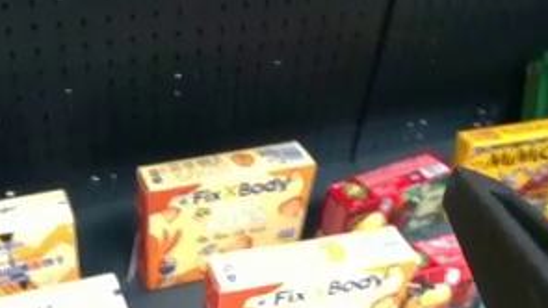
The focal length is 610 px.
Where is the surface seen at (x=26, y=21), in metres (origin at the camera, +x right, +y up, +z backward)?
(-0.237, 0.129, -0.561)

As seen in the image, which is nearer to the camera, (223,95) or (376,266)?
(376,266)

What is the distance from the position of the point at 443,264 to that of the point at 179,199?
0.24 metres

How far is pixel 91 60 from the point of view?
61.3cm

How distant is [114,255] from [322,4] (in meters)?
0.36

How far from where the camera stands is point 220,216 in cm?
59.2

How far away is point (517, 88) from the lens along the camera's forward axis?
3.050 feet

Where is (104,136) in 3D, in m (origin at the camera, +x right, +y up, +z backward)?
(-0.192, 0.021, -0.670)

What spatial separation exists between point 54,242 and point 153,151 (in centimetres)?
25.3

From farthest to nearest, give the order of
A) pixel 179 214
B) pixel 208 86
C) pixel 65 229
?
1. pixel 208 86
2. pixel 179 214
3. pixel 65 229

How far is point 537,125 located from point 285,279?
0.45 metres

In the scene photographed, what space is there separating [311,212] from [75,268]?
329 millimetres

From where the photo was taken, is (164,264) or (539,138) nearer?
(164,264)

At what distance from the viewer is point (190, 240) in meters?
0.59

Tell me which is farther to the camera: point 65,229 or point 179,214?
point 179,214

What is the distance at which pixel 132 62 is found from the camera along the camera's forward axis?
636 mm

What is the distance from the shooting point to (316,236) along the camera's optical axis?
2.286 feet

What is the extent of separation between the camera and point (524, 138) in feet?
2.46

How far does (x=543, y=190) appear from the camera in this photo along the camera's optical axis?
2.675 feet

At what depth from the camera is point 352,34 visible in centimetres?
74.3

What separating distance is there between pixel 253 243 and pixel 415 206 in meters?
0.19

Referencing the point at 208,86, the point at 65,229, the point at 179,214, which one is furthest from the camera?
the point at 208,86

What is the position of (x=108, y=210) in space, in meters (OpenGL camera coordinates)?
(-0.199, -0.067, -0.706)
